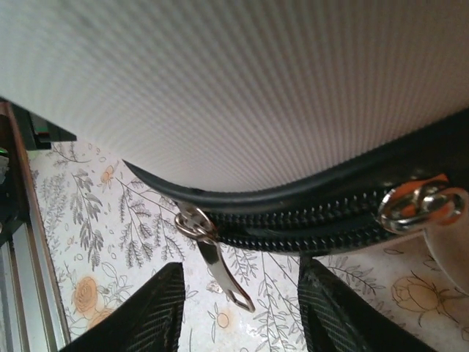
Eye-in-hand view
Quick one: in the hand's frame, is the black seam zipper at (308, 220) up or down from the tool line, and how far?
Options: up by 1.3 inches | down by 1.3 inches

up by 1.3 inches

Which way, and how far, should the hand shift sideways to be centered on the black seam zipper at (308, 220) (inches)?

Right by 0.6 inches.

